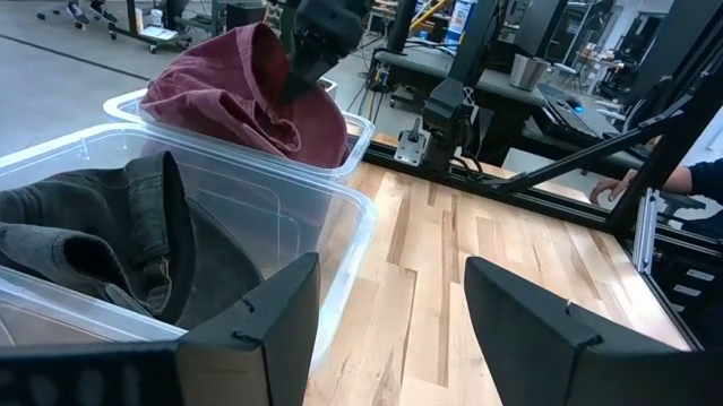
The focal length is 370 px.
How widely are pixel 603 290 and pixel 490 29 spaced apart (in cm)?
44.6

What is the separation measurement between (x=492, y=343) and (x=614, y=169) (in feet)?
3.261

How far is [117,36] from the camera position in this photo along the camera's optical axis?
4.021 meters

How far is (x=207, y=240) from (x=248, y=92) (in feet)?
0.495

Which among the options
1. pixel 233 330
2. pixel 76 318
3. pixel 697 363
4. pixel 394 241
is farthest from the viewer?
pixel 394 241

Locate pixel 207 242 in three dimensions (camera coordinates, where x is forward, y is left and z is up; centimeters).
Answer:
(32.9, 13.8, -3.6)

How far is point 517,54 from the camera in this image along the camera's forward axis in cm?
96.0

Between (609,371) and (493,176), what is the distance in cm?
73.4

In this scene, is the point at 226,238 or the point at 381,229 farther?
the point at 381,229

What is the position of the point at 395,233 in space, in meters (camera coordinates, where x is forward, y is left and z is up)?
(0.543, -0.050, -0.045)

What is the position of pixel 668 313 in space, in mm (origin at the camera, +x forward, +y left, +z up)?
(515, -440, -159)

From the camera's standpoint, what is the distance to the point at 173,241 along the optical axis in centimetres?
30.6

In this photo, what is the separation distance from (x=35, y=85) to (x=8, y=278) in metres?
3.444

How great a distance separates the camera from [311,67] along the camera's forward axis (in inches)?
14.87

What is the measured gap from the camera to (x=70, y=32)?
12.576 ft

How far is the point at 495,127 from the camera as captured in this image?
3.244 feet

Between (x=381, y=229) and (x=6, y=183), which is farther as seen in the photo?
(x=381, y=229)

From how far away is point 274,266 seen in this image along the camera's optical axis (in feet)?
1.220

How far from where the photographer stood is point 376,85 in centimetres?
109.6

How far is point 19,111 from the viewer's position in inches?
90.84

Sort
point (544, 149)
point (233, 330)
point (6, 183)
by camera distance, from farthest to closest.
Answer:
point (544, 149)
point (6, 183)
point (233, 330)

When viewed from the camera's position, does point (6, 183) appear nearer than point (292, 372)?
No

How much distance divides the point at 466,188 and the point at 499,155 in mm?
373
